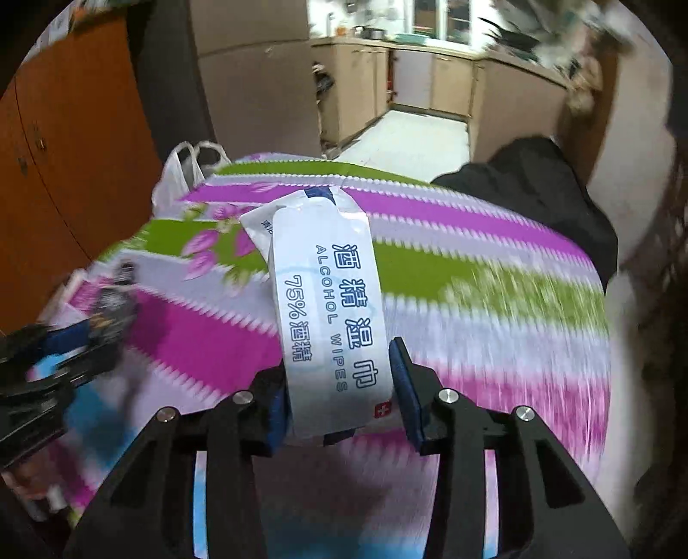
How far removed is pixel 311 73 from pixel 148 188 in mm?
799

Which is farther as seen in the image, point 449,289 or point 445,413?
point 449,289

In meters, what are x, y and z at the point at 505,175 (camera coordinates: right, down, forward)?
(0.649, -0.442, 0.874)

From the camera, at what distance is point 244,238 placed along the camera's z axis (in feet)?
0.85

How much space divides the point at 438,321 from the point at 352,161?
1.56 meters

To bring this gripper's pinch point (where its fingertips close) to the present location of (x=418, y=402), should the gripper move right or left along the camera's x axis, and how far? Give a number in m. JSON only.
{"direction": "right", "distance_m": 0.021}

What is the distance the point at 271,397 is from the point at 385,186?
0.964 ft

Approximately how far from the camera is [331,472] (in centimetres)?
12.7

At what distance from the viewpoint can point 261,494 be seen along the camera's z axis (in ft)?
0.38

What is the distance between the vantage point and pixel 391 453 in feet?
0.44

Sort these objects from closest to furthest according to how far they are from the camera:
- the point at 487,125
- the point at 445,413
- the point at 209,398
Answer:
the point at 445,413
the point at 209,398
the point at 487,125

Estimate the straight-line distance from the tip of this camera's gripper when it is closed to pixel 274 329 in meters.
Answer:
0.08

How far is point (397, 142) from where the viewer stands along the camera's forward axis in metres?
1.76

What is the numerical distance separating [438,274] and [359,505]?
0.617 ft

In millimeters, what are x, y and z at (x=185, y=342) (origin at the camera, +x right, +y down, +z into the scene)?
(-133, 49, 185)

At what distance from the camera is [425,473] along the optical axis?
123 mm

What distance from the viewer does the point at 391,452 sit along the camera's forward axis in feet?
0.44

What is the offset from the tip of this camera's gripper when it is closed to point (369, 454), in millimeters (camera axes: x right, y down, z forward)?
(12, 66, 5)

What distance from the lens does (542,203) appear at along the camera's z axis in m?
0.70

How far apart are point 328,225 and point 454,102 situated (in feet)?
9.79

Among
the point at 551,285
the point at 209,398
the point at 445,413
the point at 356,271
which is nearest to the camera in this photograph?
the point at 445,413

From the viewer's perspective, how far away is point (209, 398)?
156mm

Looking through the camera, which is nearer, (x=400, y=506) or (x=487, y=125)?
(x=400, y=506)

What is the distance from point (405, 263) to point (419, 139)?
1.99 m

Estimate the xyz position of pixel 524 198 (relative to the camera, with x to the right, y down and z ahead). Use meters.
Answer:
(0.635, -0.304, 0.748)

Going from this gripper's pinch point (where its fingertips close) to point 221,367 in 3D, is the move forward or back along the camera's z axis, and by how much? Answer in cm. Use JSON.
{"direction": "forward", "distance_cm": 4.3}

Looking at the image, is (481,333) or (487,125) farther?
(487,125)
